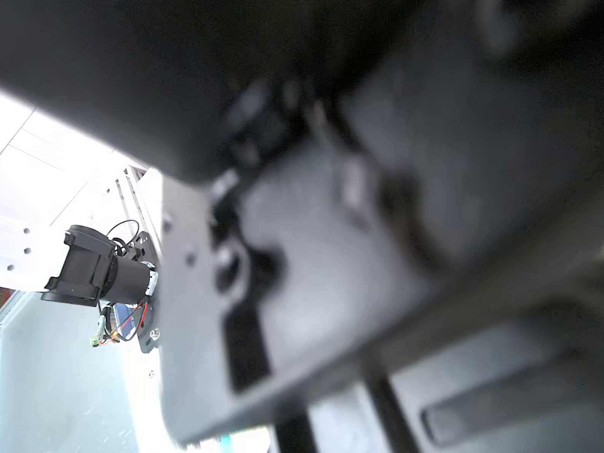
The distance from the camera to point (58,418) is 0.419 m.
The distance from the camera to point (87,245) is 0.344 m.
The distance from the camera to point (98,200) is 0.623 m.
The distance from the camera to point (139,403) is 0.349 m.
